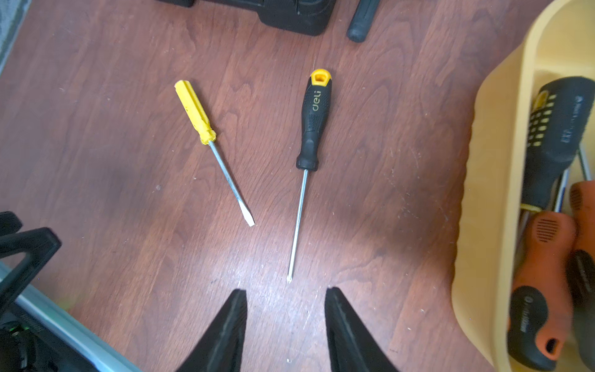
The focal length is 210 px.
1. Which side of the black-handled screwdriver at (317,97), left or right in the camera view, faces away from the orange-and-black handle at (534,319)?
Left
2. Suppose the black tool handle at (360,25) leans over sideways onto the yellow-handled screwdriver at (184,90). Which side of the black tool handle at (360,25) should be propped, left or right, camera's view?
Left
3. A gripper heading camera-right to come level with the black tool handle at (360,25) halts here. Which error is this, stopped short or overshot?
Stopped short
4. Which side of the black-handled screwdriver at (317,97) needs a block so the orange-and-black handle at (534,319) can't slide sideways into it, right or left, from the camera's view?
Right
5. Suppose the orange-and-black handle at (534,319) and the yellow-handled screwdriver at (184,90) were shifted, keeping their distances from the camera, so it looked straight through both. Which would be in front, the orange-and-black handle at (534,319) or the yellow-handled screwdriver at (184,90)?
The orange-and-black handle
